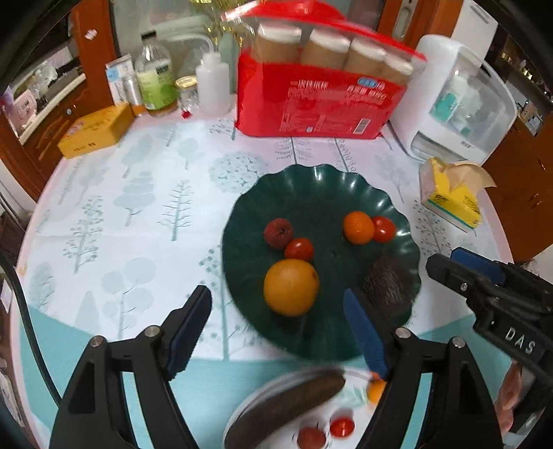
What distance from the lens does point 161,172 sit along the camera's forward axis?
11.05 inches

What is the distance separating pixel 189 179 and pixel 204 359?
0.763 ft

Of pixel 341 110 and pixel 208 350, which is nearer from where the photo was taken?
pixel 208 350

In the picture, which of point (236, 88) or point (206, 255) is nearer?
point (206, 255)

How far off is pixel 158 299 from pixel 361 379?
24.2 centimetres

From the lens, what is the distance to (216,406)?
15.7 centimetres

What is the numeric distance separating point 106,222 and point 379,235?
0.369 metres

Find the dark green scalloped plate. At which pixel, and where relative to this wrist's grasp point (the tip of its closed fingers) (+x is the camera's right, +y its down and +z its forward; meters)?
(311, 187), offset (0.048, -0.097, 0.144)

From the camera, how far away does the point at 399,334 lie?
6.8cm

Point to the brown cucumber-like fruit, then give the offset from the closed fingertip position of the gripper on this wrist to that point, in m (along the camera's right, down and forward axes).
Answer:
(287,404), offset (0.011, 0.115, 0.011)

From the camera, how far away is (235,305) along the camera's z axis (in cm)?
18.7

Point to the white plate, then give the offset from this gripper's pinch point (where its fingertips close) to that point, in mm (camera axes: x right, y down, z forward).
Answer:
[255,397], offset (-20, 130, 36)

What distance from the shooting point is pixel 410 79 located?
0.230 m

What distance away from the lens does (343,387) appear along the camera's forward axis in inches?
6.96

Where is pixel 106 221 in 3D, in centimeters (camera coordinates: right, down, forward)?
(-24.3, -1.8, 23.4)

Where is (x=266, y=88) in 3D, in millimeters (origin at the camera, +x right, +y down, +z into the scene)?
(-11, -193, 235)

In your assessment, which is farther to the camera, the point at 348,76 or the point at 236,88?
the point at 236,88

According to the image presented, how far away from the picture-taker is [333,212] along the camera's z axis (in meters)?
0.266

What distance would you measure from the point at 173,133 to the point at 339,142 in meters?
0.307

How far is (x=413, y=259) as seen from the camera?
0.231 metres
